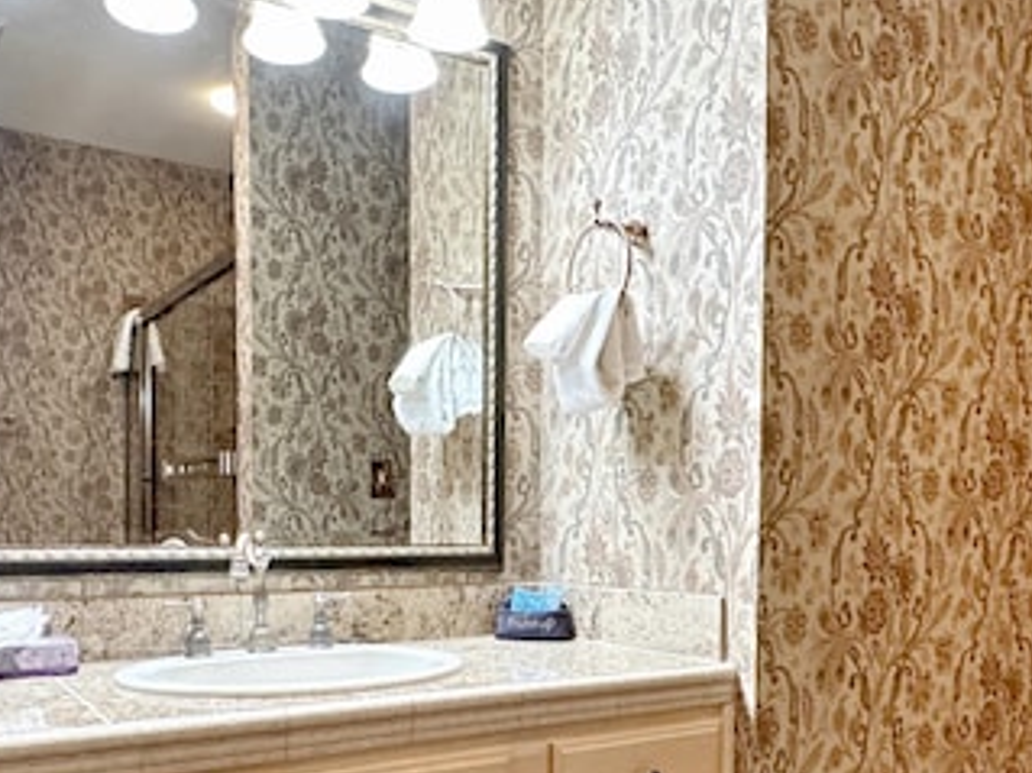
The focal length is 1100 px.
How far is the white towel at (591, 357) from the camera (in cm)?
188.5
